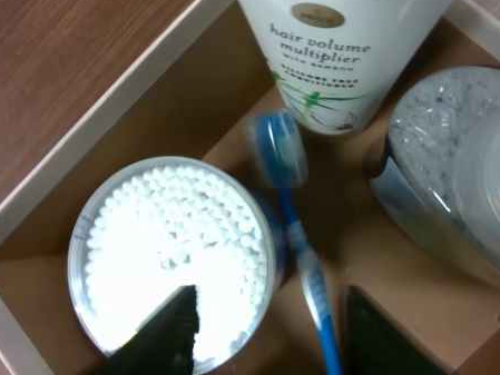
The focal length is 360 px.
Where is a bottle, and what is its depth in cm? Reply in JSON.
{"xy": [341, 25], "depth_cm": 8.5}
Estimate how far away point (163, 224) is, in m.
0.136
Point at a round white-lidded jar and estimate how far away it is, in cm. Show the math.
Pixel: (175, 228)
Edge pixels: (71, 239), (279, 284)
Apparent size = √((279 − 71)² + (284 − 239)²) = 213 px
True size ≈ 8.2 cm
Depth = focal length × true size / apparent size = 360 × 8.2 / 213 = 13.9 cm
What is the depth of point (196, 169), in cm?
13.5
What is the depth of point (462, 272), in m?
0.191
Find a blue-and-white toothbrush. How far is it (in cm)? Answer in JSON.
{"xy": [276, 140], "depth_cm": 12.7}
